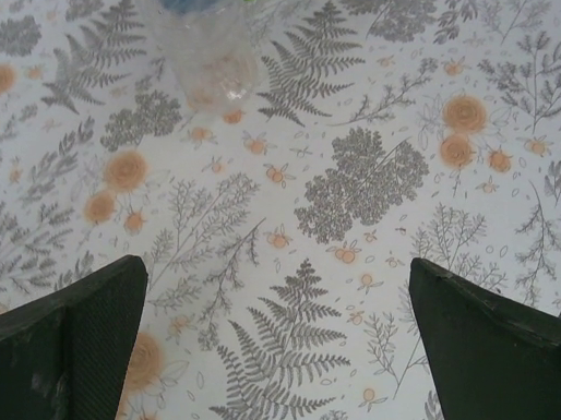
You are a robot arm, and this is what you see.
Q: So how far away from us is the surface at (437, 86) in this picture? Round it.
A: Approximately 16 inches.
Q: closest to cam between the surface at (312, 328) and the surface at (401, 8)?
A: The surface at (312, 328).
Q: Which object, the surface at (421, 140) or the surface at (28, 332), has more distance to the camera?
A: The surface at (421, 140).
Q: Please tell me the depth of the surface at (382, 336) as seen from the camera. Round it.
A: Approximately 13 inches.
